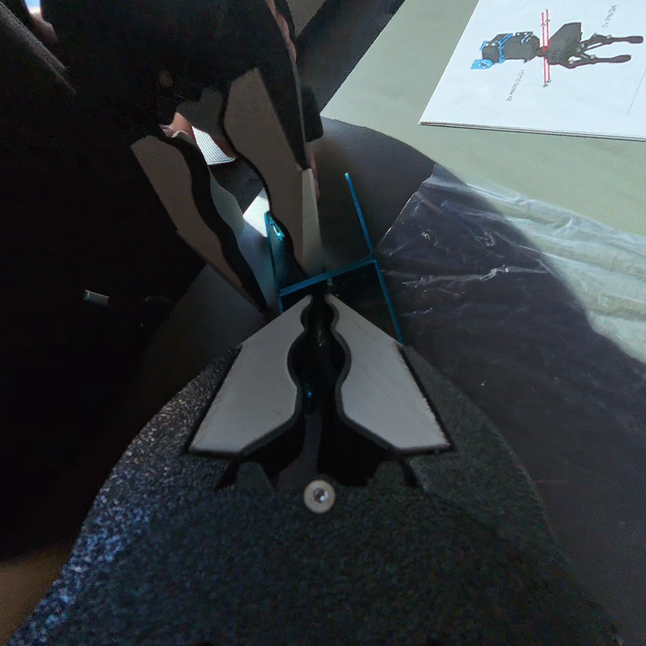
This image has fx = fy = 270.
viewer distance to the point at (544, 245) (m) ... 0.134
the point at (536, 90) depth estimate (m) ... 0.155
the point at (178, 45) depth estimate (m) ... 0.105
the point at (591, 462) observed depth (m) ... 0.108
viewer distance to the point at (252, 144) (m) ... 0.121
